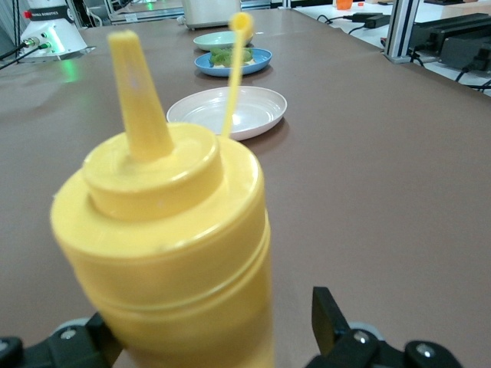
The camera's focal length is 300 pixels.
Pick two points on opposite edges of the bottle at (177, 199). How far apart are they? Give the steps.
Actual size ≈ 6.1 cm
Edges: (53, 204), (264, 197)
Apparent size = √((264 − 53)² + (204 − 197)²) = 211 px
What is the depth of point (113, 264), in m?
0.07
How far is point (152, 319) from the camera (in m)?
0.09
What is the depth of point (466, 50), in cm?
61.4
